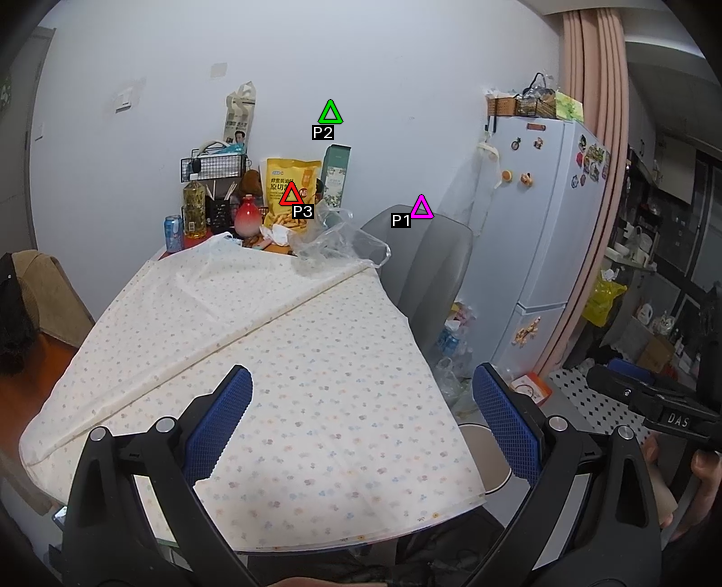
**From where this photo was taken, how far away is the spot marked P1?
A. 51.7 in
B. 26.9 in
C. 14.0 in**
A.

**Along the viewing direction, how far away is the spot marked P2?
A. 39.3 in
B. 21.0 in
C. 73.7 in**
A.

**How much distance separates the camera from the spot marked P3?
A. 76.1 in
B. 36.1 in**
B.

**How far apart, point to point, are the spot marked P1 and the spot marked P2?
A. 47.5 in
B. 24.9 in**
B.

